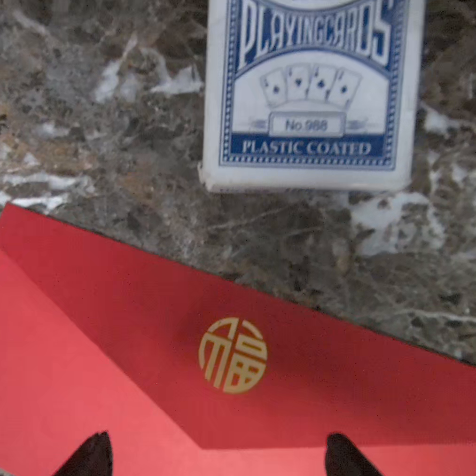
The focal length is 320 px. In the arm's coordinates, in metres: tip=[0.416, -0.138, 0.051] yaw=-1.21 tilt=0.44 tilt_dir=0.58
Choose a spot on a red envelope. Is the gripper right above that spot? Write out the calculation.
Red envelope: pixel (219, 378)
Going straight down, the gripper lands at: (216, 413)
Gap right in the image ≈ 0.001 m
Gap up in the image ≈ 0.010 m
Image right, in the arm's axes = (cos(yaw), sin(yaw)) = (cos(-1.21), sin(-1.21)) = (0.353, -0.936)
Image up, in the arm's axes = (-sin(yaw), cos(yaw)) = (0.936, 0.353)
Move = gap right × image right + gap up × image up = 0.001 × (0.353, -0.936) + 0.010 × (0.936, 0.353) = (0.010, 0.003) m
Target = tip + move = (0.416, -0.138) + (0.010, 0.003) = (0.426, -0.135) m
Distance to move = √(0.010² + 0.003²) = 0.010 m
Lined up (within 0.02 m)? 0.010 < 0.02, so yes
